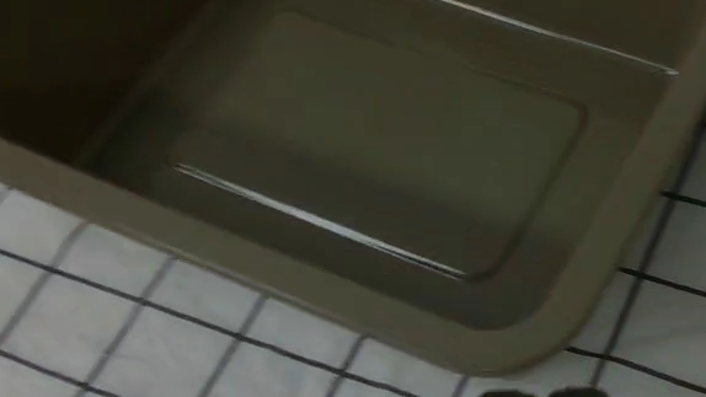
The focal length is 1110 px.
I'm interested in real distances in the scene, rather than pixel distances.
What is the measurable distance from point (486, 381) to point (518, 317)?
0.084ft

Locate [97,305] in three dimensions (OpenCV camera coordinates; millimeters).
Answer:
(-88, 37, 406)

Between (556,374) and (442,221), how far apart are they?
71 millimetres

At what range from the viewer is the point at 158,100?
447mm

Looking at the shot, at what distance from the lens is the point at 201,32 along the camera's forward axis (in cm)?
45.9

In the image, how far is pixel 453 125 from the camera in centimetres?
42.1

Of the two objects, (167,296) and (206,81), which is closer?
(167,296)

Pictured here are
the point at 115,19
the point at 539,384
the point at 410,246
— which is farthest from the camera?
the point at 115,19

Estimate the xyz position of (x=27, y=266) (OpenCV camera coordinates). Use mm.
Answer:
(-114, 24, 417)

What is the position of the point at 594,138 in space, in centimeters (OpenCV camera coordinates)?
(9.1, -2.3, 41.3)

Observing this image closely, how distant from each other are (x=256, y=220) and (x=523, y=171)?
0.100m

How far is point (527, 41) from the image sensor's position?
43.5 cm

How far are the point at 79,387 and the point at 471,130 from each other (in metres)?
0.164

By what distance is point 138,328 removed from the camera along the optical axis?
400mm

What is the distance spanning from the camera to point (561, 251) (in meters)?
0.393

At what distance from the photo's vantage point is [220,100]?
44.1 centimetres

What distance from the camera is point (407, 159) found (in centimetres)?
41.8

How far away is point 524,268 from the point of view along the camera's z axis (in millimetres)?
392

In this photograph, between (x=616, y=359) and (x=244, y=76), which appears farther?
(x=244, y=76)

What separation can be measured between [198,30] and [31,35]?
0.221ft

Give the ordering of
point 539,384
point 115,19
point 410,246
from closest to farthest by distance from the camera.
point 539,384 < point 410,246 < point 115,19

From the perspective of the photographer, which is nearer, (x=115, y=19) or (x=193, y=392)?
(x=193, y=392)

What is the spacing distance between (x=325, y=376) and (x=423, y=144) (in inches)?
3.77
